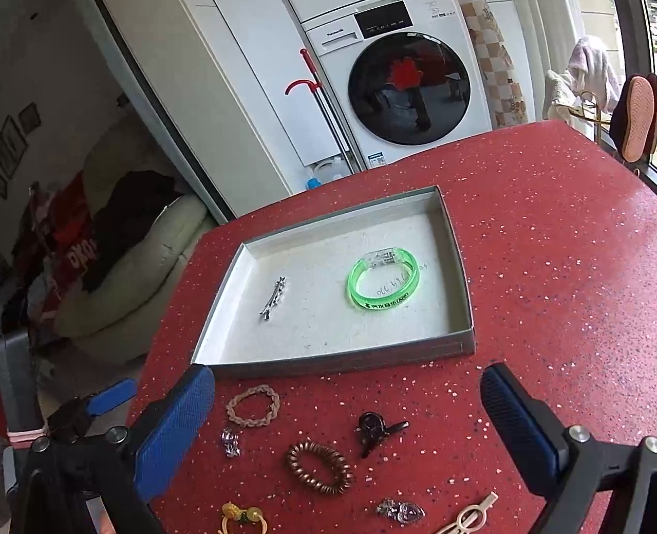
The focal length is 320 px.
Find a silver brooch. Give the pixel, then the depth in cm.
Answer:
(400, 511), 16.5 cm

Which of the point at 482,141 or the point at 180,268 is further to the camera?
the point at 180,268

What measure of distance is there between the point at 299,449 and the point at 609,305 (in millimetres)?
294

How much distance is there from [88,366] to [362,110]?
1.827 m

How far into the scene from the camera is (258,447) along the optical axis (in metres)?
0.253

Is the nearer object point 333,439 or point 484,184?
point 333,439

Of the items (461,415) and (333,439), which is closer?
(461,415)

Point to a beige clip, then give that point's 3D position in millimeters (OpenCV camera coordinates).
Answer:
(463, 525), at (86, 168, 140)

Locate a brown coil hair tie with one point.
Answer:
(318, 466)

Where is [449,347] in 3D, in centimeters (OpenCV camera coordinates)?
(9.4, 6.2, 22.8)

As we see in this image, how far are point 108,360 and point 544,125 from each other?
6.003 ft

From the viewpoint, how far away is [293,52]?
1042mm

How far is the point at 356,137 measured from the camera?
4.138 ft

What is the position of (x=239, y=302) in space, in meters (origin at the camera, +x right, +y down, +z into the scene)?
(-0.121, 0.048, 0.416)

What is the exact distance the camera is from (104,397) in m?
0.216

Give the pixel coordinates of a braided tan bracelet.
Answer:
[251,405]

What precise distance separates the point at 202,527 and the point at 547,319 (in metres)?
0.368

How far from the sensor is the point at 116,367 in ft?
4.248

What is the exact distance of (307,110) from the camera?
122.4 centimetres

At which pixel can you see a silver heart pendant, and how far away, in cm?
[231,441], 26.3 cm

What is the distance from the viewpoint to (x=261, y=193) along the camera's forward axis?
1.161 metres

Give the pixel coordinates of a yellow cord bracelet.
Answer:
(243,528)

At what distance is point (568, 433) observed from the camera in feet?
0.188
